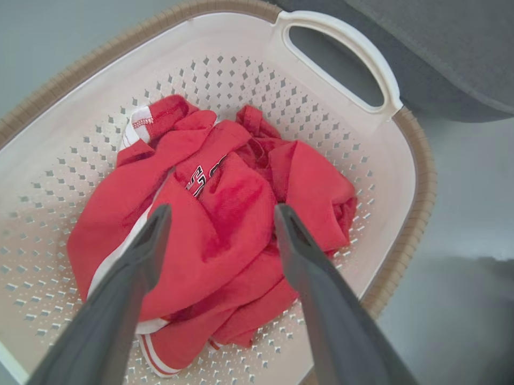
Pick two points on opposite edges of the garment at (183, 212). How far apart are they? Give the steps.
Real size ≈ 20.0 cm
Edges: (119, 152), (285, 308)
Apparent size = √((285 - 119)² + (308 - 152)²) = 228 px
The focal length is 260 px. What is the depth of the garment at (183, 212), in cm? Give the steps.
Depth = focal length × real size / apparent size = 260 × 20.0 / 228 = 22.8 cm
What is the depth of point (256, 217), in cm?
21.4
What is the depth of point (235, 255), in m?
0.205
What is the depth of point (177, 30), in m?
0.195
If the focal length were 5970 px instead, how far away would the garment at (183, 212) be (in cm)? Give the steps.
Depth = focal length × real size / apparent size = 5970 × 20.0 / 228 = 523.7 cm
